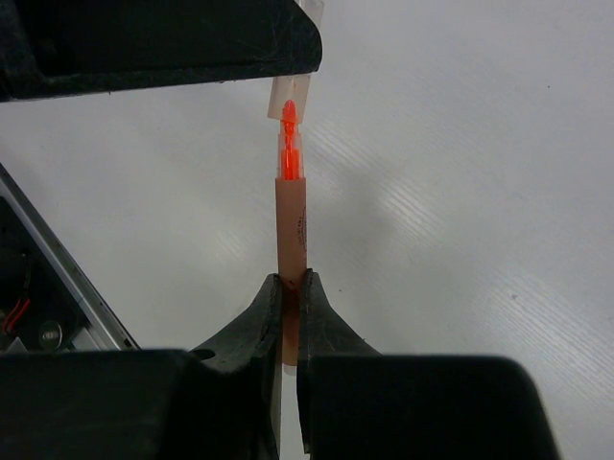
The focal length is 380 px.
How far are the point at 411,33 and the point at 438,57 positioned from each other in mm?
33

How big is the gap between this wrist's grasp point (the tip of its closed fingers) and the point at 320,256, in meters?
0.16

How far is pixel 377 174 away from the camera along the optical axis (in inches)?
11.99

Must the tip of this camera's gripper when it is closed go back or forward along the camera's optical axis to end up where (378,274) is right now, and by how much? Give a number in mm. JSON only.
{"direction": "forward", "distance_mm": 147}

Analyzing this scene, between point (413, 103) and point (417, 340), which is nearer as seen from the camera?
point (417, 340)

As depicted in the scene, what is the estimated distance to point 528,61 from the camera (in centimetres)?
27.9

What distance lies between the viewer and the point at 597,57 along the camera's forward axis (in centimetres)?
26.5

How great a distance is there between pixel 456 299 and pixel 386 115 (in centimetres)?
15.4

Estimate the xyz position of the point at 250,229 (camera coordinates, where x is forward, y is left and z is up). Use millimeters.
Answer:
(334, 51, 3)

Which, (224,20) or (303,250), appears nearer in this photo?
(224,20)

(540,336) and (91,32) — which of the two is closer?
(91,32)

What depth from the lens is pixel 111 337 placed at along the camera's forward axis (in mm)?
365

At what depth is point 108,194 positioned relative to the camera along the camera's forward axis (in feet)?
1.27

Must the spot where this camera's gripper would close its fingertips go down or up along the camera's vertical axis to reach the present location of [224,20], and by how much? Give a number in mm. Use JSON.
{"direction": "up", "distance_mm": 73}

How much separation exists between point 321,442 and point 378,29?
349 mm

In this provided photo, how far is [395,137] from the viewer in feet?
1.00

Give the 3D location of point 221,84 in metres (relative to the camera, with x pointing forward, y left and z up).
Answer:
(0.361, 0.084, 0.142)

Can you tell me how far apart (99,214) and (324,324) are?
37.2cm

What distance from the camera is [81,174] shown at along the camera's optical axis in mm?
403

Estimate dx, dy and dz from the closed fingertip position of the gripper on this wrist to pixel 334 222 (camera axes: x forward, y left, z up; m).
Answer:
(0.162, -0.026, 0.027)

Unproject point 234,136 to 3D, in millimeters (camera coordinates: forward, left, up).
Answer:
(350, 69, 89)

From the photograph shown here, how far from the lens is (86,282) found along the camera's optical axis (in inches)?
15.16

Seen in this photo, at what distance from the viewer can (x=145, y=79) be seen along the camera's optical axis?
0.08 metres

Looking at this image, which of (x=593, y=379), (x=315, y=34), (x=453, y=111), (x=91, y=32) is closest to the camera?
(x=91, y=32)

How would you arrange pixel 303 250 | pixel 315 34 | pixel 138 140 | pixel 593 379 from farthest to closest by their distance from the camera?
1. pixel 138 140
2. pixel 593 379
3. pixel 303 250
4. pixel 315 34

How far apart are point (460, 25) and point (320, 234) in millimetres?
199
